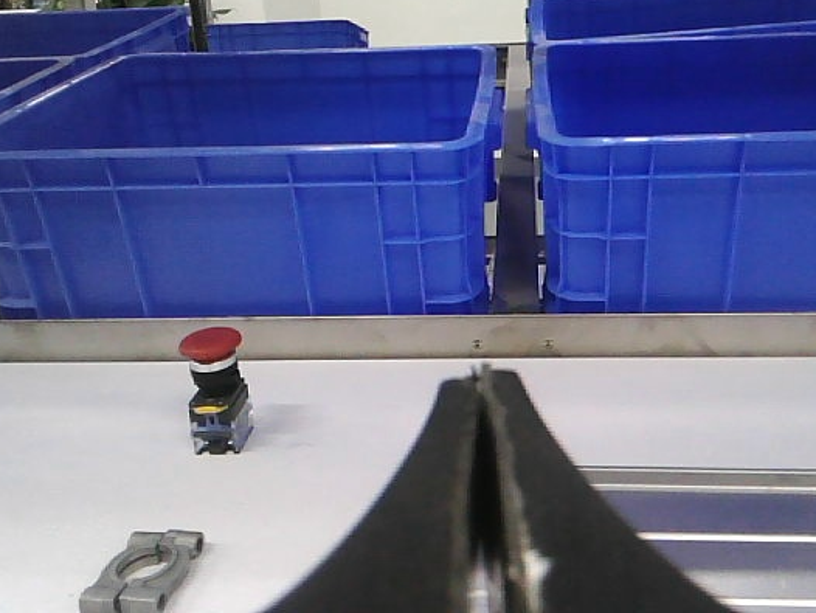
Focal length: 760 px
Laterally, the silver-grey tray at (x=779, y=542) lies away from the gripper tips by 16 cm to the right.
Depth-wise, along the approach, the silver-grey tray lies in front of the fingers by 22 cm.
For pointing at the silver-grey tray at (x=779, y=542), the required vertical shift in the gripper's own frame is down.
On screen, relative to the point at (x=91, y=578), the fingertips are higher.
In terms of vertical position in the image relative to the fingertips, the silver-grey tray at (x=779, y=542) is further down.
